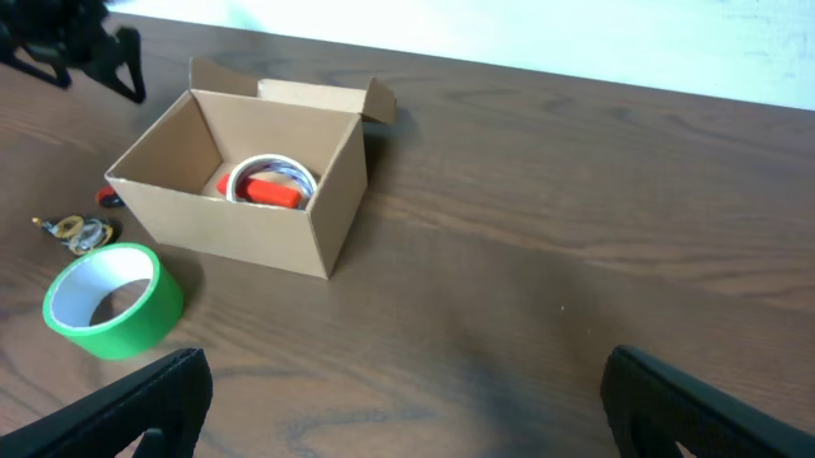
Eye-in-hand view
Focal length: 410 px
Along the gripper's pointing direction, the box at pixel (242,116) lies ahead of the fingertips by 37.9 centimetres.
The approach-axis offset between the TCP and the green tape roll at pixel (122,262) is 25.7 centimetres.
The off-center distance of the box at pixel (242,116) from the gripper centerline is 17.6 centimetres left.
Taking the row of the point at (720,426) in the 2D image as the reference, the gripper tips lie above it.
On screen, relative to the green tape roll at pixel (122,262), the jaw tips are lower.
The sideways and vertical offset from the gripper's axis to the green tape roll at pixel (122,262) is 26.1 centimetres left and 11.6 centimetres down.
